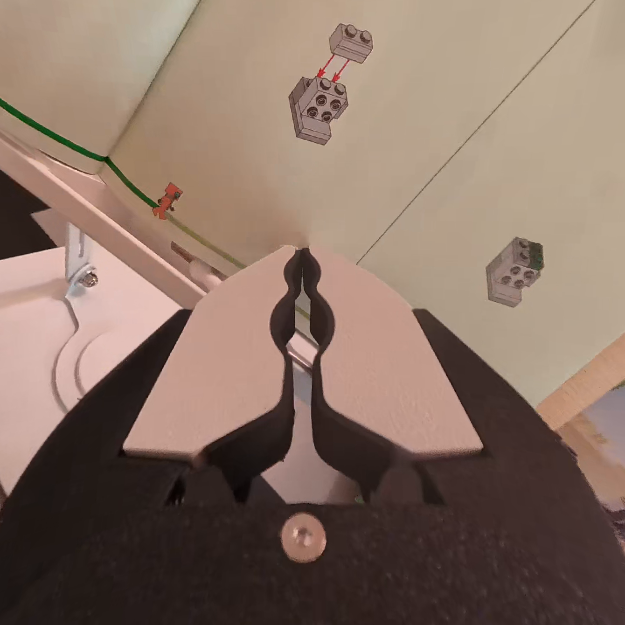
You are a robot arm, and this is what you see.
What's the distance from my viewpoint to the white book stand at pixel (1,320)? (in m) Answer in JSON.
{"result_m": 0.244}
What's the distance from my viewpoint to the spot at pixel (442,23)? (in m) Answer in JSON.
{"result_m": 0.105}
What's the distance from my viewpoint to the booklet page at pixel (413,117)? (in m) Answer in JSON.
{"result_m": 0.115}
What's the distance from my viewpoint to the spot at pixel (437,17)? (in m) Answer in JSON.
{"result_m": 0.105}
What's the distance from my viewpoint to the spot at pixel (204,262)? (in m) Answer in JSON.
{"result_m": 0.134}
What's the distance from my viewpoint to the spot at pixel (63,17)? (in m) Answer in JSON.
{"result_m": 0.105}
